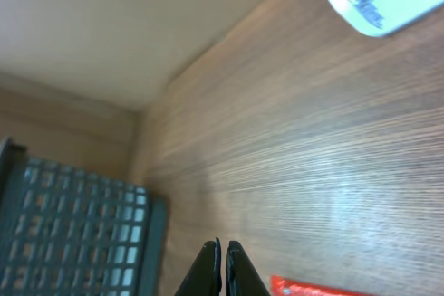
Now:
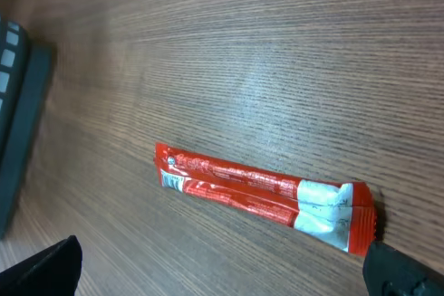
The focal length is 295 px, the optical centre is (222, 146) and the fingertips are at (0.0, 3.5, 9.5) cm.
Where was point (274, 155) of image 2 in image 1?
[371, 278]
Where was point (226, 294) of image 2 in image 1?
out of view
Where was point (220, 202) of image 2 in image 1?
out of view
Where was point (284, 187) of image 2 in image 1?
out of view
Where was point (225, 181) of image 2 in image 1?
out of view
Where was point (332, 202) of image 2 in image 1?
out of view
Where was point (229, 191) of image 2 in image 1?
out of view
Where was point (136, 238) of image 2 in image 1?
out of view
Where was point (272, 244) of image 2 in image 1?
out of view
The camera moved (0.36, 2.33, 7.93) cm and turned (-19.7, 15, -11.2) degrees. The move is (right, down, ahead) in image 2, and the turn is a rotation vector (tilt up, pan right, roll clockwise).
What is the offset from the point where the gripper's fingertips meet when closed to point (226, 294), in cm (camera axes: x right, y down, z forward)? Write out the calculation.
In image 1: out of view, so can't triangulate
Depth ≈ 17.2 cm
Right of the camera = (x - centre x) × depth / focal length = (226 - 222) × 17.2 / 295 = 0.2 cm
Down from the camera = (y - centre y) × depth / focal length = (294 - 146) × 17.2 / 295 = 8.6 cm
Offset = (right, down, depth) - fingertips = (0.2, 8.6, 17.2) - (0.0, 3.5, 9.5) = (0.2, 5.1, 7.7) cm
Between the fingers? no
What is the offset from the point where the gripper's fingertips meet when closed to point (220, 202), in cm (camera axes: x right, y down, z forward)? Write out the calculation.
In image 1: out of view, so can't triangulate
Depth ≈ 17.1 cm
Right of the camera = (x - centre x) × depth / focal length = (220 - 222) × 17.1 / 295 = -0.1 cm
Down from the camera = (y - centre y) × depth / focal length = (202 - 146) × 17.1 / 295 = 3.2 cm
Offset = (right, down, depth) - fingertips = (-0.1, 3.2, 17.1) - (0.0, 3.5, 9.5) = (-0.1, -0.3, 7.6) cm
Between the fingers? no
